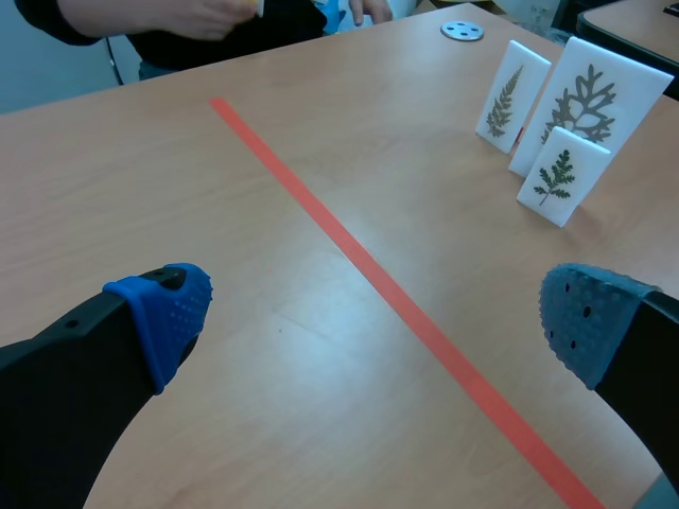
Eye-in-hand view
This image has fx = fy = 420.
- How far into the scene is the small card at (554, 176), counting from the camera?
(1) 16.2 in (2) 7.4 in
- (1) 16.2 in
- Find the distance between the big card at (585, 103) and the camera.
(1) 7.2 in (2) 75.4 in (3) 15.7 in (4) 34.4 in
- (3) 15.7 in
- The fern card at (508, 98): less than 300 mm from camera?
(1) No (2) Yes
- (1) No
